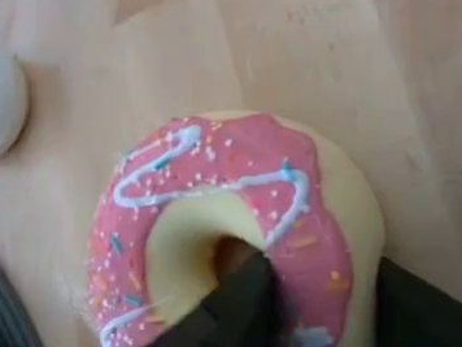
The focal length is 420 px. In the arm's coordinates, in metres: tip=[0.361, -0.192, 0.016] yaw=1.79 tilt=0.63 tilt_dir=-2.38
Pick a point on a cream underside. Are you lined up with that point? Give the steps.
Cream underside: pixel (200, 220)
Going straight down, the gripper lands at: (325, 274)
Gap right in the image ≈ -0.026 m
Gap up in the image ≈ 0.013 m
Image right, in the arm's axes = (cos(yaw), sin(yaw)) = (cos(1.79), sin(1.79)) = (-0.217, 0.976)
Image up, in the arm's axes = (-sin(yaw), cos(yaw)) = (-0.976, -0.217)
Move = gap right × image right + gap up × image up = -0.026 × (-0.217, 0.976) + 0.013 × (-0.976, -0.217) = (-0.007, -0.028) m
Target = tip + move = (0.361, -0.192) + (-0.007, -0.028) = (0.354, -0.220) m
Distance to move = √((-0.007)² + (-0.028)²) = 0.029 m
Lined up (within 0.02 m)? 0.029 ≥ 0.02, so no
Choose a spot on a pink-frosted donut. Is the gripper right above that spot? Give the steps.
Pink-frosted donut: pixel (235, 174)
Going straight down, the gripper lands at: (325, 274)
Gap right in the image ≈ -0.013 m
Gap up in the image ≈ 0.022 m
Image right, in the arm's axes = (cos(yaw), sin(yaw)) = (cos(1.79), sin(1.79)) = (-0.217, 0.976)
Image up, in the arm's axes = (-sin(yaw), cos(yaw)) = (-0.976, -0.217)
Move = gap right × image right + gap up × image up = -0.013 × (-0.217, 0.976) + 0.022 × (-0.976, -0.217) = (-0.019, -0.017) m
Target = tip + move = (0.361, -0.192) + (-0.019, -0.017) = (0.342, -0.209) m
Distance to move = √((-0.019)² + (-0.017)²) = 0.025 m
Lined up (within 0.02 m)? 0.025 ≥ 0.02, so no
